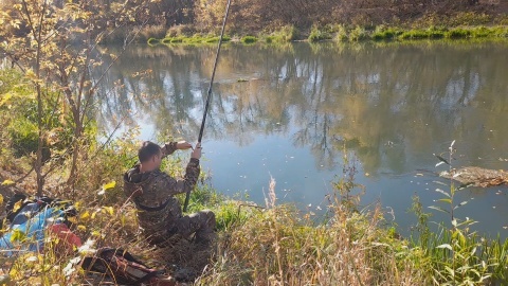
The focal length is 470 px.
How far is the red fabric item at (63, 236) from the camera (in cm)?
248.2
